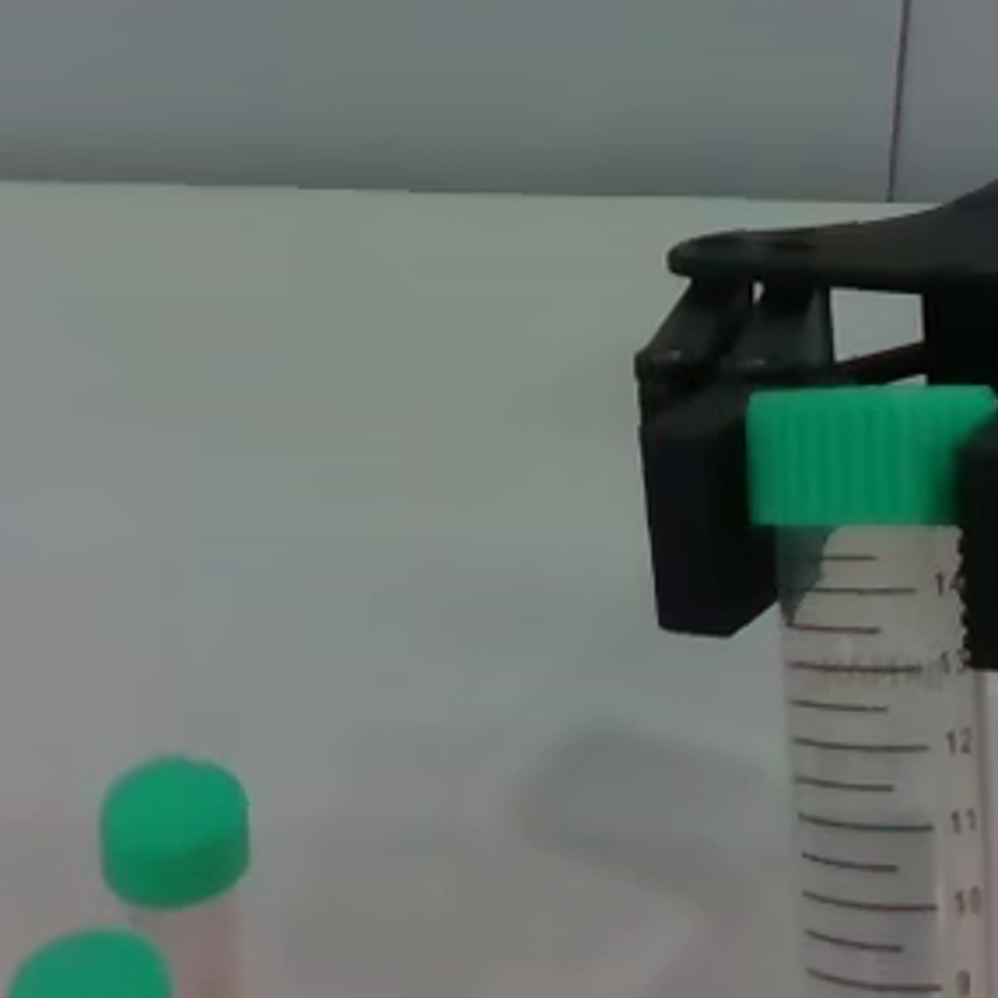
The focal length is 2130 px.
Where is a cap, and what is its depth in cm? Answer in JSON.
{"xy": [173, 824], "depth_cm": 29.7}
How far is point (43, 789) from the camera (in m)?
0.486
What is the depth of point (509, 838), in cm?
47.1
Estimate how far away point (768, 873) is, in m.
0.461
